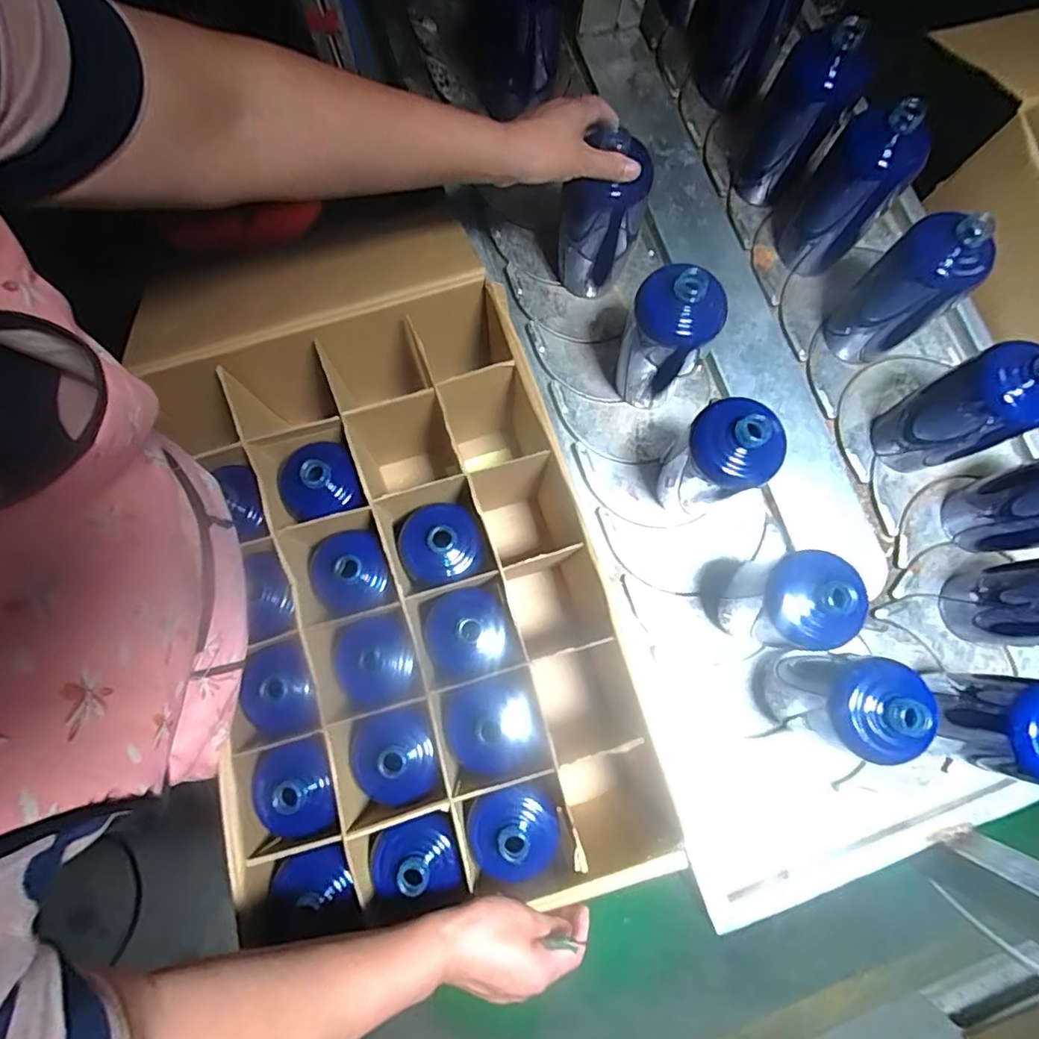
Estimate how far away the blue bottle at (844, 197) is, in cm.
62.1
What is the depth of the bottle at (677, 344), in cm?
57.6
